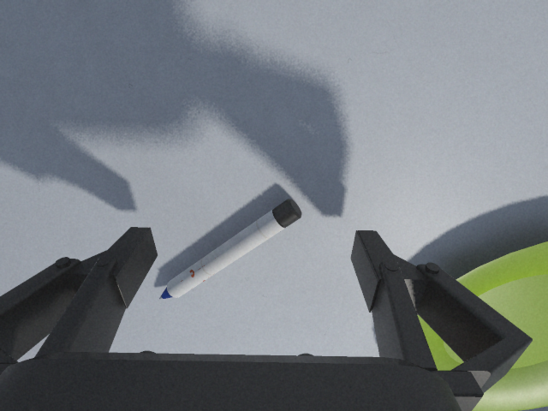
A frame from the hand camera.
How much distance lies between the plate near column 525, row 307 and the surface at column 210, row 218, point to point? 19.6 centimeters
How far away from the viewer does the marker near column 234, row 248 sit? 14.0 centimeters
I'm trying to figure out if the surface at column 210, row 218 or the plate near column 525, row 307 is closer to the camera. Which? the surface at column 210, row 218
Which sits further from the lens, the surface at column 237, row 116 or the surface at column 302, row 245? the surface at column 302, row 245
